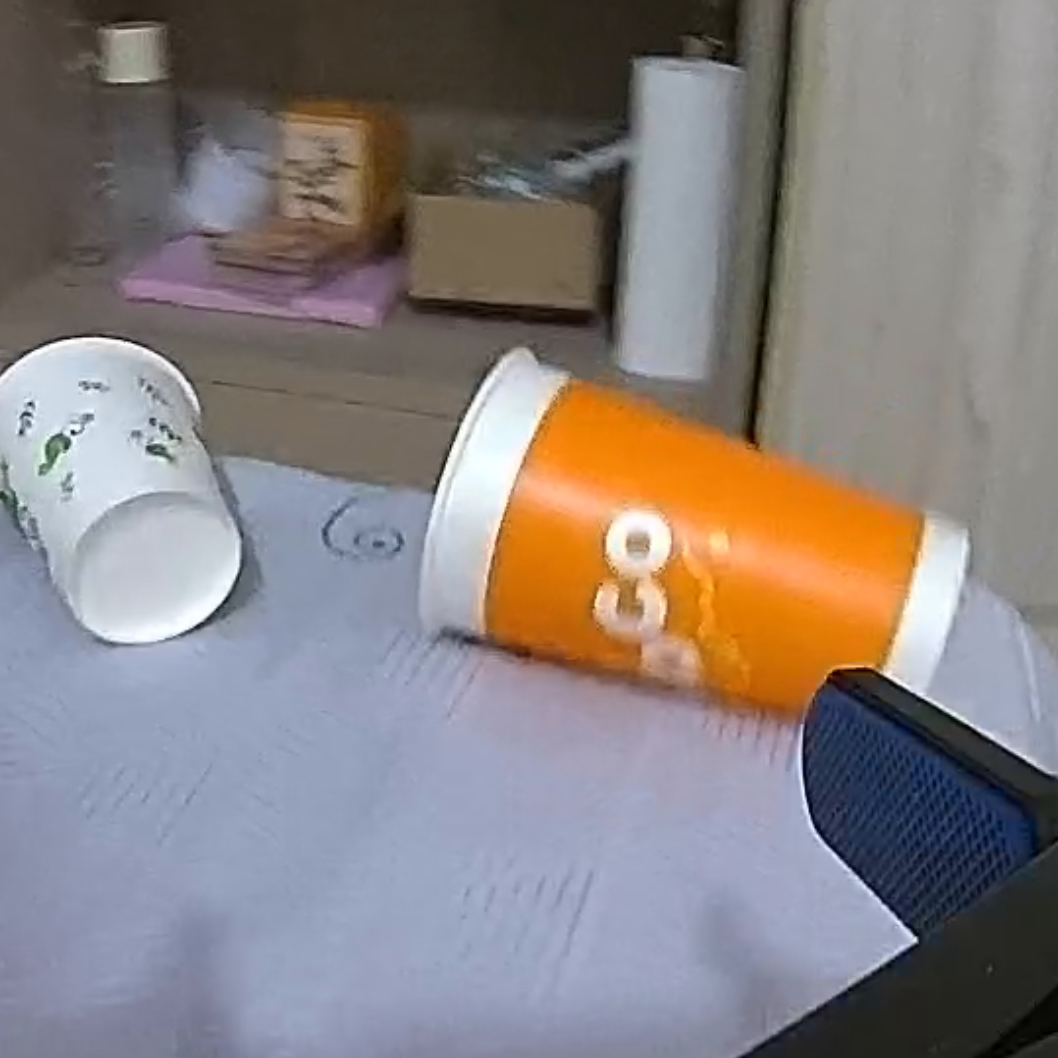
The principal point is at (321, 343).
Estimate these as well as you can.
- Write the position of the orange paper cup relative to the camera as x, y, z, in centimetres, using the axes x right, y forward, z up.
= (9.0, 35.9, -4.9)
